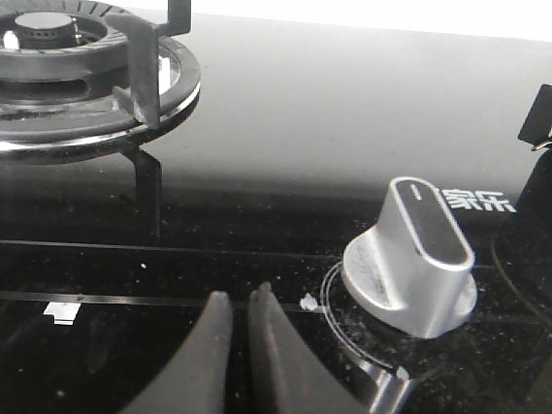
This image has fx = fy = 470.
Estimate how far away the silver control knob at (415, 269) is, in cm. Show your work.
Physical size ~ 3.8 cm
Opposite edges: (381, 320), (452, 216)
Size in the image = sqrt((452 - 381)**2 + (320 - 216)**2) = 126 px
Depth = focal length * physical size / size in the image = 470 * 3.8 / 126 = 14.2 cm
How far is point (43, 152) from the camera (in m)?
0.231
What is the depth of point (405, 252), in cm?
13.9
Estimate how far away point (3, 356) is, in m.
0.139
